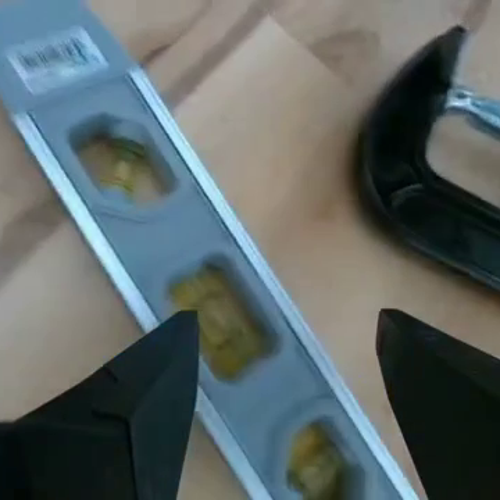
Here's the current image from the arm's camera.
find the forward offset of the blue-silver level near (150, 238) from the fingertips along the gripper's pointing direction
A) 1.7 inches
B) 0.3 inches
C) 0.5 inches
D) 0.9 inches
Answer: D
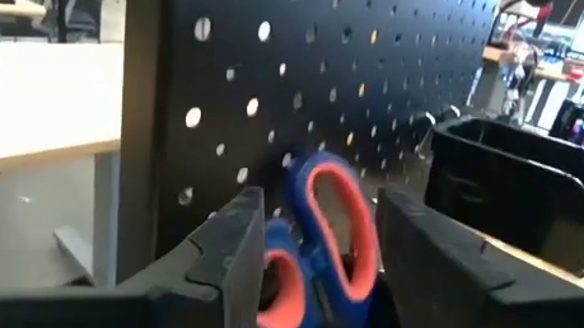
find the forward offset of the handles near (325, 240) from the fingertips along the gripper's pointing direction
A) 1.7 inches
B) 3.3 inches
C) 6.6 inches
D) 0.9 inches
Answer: A
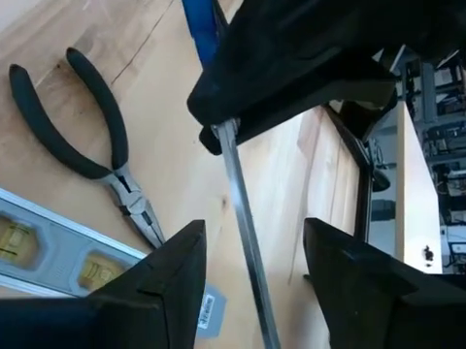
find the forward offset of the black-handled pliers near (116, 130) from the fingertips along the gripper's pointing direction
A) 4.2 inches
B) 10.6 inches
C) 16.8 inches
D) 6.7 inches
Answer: A
